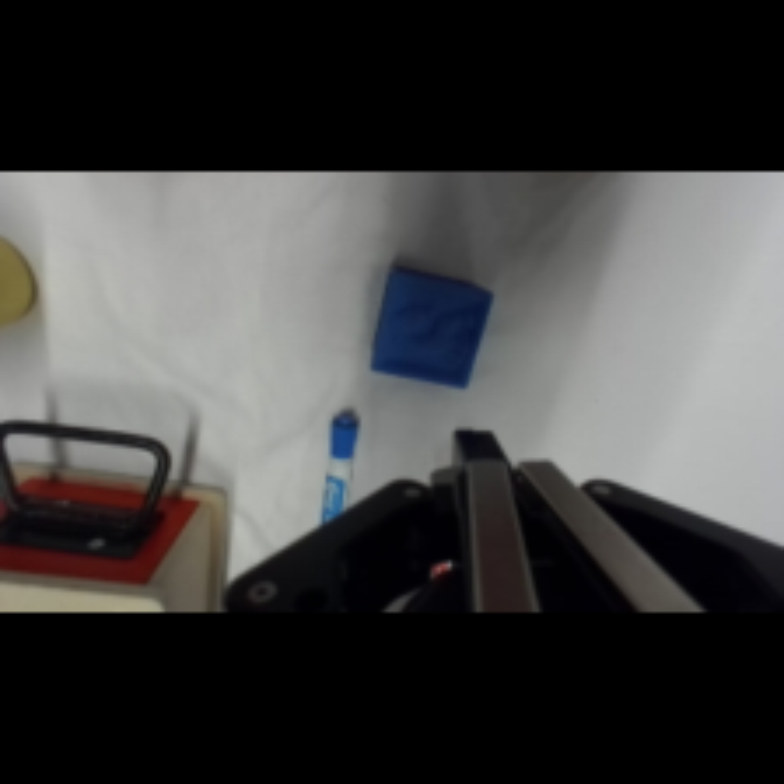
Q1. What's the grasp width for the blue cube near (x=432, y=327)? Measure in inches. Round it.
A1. 2 in

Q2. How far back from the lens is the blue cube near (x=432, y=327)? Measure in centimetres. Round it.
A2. 22 cm

